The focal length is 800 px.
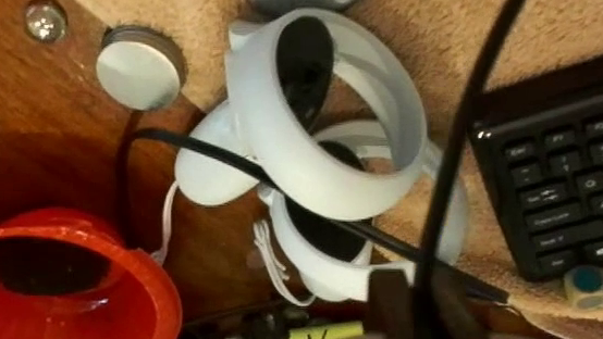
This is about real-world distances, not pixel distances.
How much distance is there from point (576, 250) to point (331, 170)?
0.194 meters

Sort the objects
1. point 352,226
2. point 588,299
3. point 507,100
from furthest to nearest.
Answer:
point 588,299, point 507,100, point 352,226

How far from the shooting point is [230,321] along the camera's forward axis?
51.2 cm

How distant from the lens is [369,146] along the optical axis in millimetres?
415

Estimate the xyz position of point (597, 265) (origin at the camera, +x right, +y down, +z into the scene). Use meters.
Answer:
(0.165, 0.055, 0.455)

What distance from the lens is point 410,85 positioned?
14.59 inches

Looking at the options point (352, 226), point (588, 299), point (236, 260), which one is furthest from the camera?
point (236, 260)

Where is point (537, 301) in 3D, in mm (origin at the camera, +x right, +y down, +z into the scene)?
(137, 78, 470)

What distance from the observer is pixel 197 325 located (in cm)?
50.6

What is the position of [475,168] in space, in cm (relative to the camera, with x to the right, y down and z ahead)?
(9.1, 0.0, 42.7)

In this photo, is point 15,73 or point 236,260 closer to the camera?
point 15,73

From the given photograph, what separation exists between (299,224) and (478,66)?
0.123 m

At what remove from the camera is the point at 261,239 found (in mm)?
450

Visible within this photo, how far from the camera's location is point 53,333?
48.9 cm

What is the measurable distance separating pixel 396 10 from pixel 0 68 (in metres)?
0.195

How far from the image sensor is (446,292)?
15.2 centimetres

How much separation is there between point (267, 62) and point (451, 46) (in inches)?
3.95

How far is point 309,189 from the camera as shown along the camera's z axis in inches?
12.67

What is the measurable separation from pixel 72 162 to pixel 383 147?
0.169 metres

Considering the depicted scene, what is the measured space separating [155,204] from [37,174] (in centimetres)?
6.7

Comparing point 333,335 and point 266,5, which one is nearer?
point 266,5

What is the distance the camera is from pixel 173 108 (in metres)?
0.410

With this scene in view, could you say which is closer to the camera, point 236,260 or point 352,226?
point 352,226
